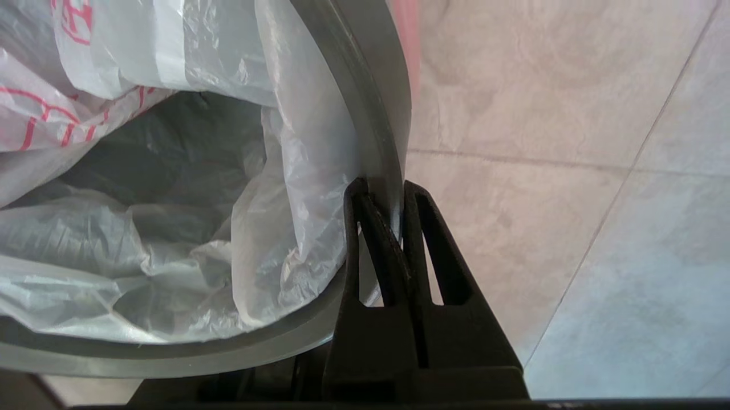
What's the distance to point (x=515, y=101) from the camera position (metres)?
I'd estimate 0.365 metres.
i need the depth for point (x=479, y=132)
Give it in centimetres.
38.8 centimetres or so.
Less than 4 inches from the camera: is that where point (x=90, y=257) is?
no
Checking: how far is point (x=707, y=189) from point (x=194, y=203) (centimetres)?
Around 51.9 centimetres.
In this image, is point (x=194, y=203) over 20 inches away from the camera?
no
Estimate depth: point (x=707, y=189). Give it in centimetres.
Roughly 40.7 centimetres from the viewpoint.
